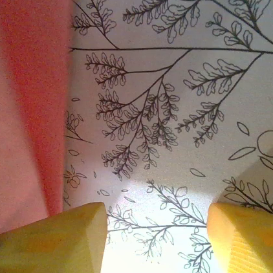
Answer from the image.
Operator: How far laterally do the gripper fingers have to travel to be aligned with the paper @ 0,91? Measure in cm. Use a full sentence.
Robot: The arm's lateral step to align the jaws with the paper @ 0,91 is 6.7 cm to the left.
Operator: In the camera on the hand, the paper @ 0,91 is how much up or down from the gripper center line? Measure in cm. Use a full sentence.
Robot: On the wrist cam picture, the paper @ 0,91 is away from where the fingers aim, vertically, by 3.7 cm up.
Operator: What is the remaining forward travel for the fingers to reach the paper @ 0,91? Measure in cm. Use a full sentence.
Robot: Projected onto the approach axis, the distance from the fingertips to the paper @ 0,91 comes to 3.1 cm.
